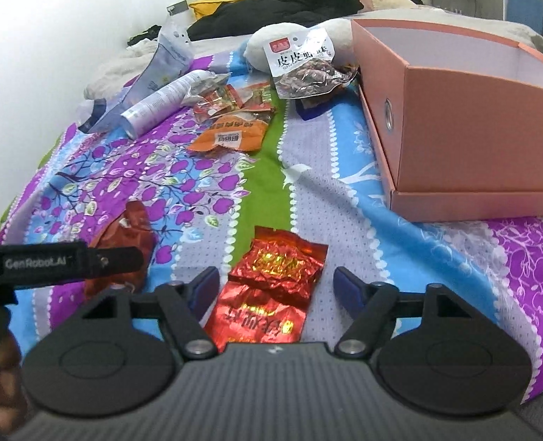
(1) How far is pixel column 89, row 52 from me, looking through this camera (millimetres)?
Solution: About 1041 mm.
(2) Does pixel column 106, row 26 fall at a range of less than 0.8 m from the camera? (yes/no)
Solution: no
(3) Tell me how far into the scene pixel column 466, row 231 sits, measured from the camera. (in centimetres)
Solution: Looks like 15.6 cm.
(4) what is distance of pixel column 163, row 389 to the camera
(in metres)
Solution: 0.042 m from the camera.
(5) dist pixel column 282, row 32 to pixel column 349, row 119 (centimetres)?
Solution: About 24.3 cm, straight-line.
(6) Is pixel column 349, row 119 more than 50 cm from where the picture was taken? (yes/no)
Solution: no
